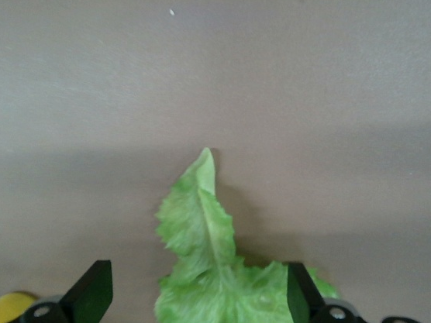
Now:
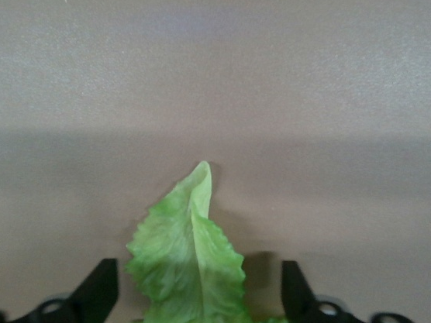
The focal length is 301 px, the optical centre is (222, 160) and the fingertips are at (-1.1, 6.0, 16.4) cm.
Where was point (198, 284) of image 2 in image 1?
[209, 242]
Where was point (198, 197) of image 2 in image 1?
[202, 175]
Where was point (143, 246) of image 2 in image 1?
[168, 215]
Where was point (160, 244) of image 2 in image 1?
[180, 213]
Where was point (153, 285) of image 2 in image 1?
[178, 244]
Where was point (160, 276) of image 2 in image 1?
[182, 236]
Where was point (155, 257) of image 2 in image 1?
[177, 222]
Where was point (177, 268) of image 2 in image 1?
[194, 230]
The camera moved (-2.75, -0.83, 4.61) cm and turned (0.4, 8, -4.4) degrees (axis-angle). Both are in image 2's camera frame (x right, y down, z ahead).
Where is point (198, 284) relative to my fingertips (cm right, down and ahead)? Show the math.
In image 1: (209, 242)
Lens distortion: small
Without the rotation = (209, 242) rotated by (-0.4, -8, 4.4) degrees = (160, 243)
Parallax in y = 243 − 284 = -41 px
Pixels from centre = 243 − 160 = 83 px
Depth = (focal length × move down − pixels from centre × move ahead) / parallax = (301 × (-0.83) − 83 × 4.61) / (-41) = (-249.83 − 382.63) / (-41) = -632.46 / (-41) = 15.4 cm
Right of the camera = (x − centre x) × depth / focal length = (198 − 222) × 15.4 / 301 = -1.2 cm
Down from the camera = (y − centre y) × depth / focal length = (284 − 160) × 15.4 / 301 = 6.3 cm
Offset = (right, down, depth) − fingertips = (-1.2, 6.3, 15.4) − (-1.1, 6.0, 16.4) = (-0.1, 0.3, -1.0) cm
Would the fingertips close on that exact spot? yes
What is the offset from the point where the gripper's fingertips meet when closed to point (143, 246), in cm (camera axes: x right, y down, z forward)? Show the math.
In image 1: (168, 215)
Lens distortion: small
Without the rotation = (168, 215) rotated by (-0.4, -8, 4.4) degrees = (119, 213)
Parallax in y = 213 − 246 = -33 px
Pixels from centre = 213 − 160 = 53 px
Depth = (focal length × move down − pixels from centre × move ahead) / parallax = (301 × (-0.83) − 53 × 4.61) / (-33) = (-249.83 − 244.33) / (-33) = -494.16 / (-33) = 15.0 cm
Right of the camera = (x − centre x) × depth / focal length = (143 − 222) × 15.0 / 301 = -3.9 cm
Down from the camera = (y − centre y) × depth / focal length = (246 − 160) × 15.0 / 301 = 4.3 cm
Offset = (right, down, depth) − fingertips = (-3.9, 4.3, 15.0) − (-1.1, 6.0, 16.4) = (-2.8, -1.7, -1.4) cm
Would the fingertips close on that exact spot? no
